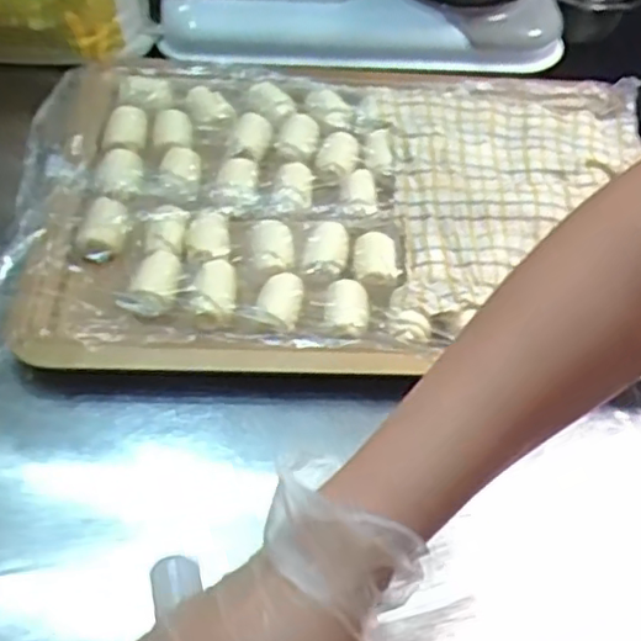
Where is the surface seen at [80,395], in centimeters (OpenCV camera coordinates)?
(-15.7, 4.9, 50.4)

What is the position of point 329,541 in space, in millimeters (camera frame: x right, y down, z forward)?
(4, 87, 298)

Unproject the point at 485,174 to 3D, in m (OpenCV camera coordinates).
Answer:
(0.133, -0.118, 0.613)

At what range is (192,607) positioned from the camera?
0.32 metres

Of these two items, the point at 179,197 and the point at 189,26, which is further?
the point at 189,26

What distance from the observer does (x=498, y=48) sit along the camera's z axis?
74.7 cm

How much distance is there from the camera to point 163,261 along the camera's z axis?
54.5cm

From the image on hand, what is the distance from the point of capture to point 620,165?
63.1 cm

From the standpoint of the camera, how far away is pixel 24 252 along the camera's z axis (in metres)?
0.55

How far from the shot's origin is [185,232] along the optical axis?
56.3 centimetres

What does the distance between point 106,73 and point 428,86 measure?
30.2 cm

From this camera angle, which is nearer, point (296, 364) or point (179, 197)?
point (296, 364)

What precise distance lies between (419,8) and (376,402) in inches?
17.44

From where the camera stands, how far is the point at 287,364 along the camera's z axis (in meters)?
0.49

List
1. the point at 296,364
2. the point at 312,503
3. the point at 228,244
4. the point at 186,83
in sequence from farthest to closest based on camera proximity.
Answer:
the point at 186,83 → the point at 228,244 → the point at 296,364 → the point at 312,503

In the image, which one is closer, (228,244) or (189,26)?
(228,244)

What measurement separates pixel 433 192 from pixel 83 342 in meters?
0.28

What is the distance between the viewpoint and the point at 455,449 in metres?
0.31

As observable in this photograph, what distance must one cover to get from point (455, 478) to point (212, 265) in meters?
0.29

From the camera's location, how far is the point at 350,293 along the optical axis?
529mm

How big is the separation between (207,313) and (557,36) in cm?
48.5

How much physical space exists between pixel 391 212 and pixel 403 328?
0.384ft

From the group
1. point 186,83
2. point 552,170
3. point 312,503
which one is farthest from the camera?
point 186,83
